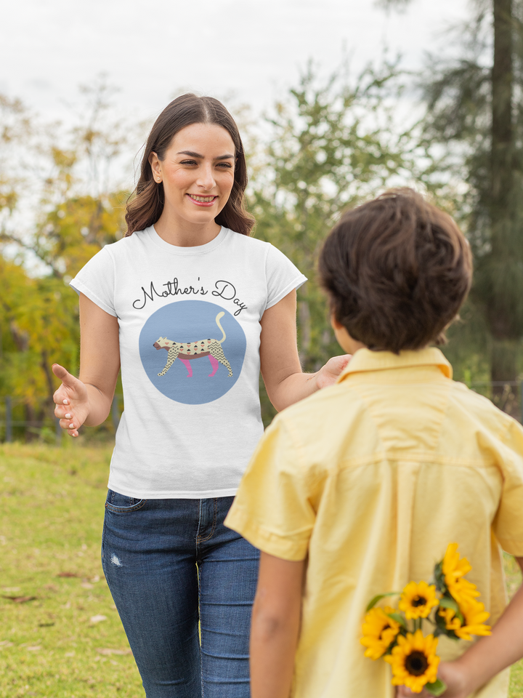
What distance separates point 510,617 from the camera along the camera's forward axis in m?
1.03

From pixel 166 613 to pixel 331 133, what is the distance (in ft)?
28.6

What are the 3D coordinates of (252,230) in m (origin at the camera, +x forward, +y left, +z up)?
(1.98, 0.03, 0.33)

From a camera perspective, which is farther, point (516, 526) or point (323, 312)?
point (323, 312)

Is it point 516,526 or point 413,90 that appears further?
point 413,90

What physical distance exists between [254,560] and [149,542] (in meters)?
0.24

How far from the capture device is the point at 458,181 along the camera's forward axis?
11281 mm

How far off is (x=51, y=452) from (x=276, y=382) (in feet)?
25.2

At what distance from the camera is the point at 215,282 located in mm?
1735

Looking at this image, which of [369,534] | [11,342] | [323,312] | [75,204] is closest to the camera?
[369,534]

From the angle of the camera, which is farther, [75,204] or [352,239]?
[75,204]

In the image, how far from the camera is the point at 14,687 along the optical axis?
312 centimetres

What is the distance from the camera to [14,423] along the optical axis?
1450 centimetres

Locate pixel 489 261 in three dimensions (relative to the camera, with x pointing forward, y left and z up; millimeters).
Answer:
(11227, -3604, 1385)

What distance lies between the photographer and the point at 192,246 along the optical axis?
1.79m

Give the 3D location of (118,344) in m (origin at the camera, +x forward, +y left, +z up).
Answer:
(1.79, 0.36, 0.01)

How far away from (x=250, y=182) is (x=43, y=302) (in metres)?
5.87

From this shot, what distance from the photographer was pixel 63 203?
15609 mm

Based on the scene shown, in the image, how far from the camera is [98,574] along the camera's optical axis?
4.94 metres

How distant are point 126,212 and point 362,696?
135 cm

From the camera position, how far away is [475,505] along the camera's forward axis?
98 cm

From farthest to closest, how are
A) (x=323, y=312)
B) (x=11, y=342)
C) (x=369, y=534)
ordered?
1. (x=11, y=342)
2. (x=323, y=312)
3. (x=369, y=534)

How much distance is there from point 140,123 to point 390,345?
15.8 metres
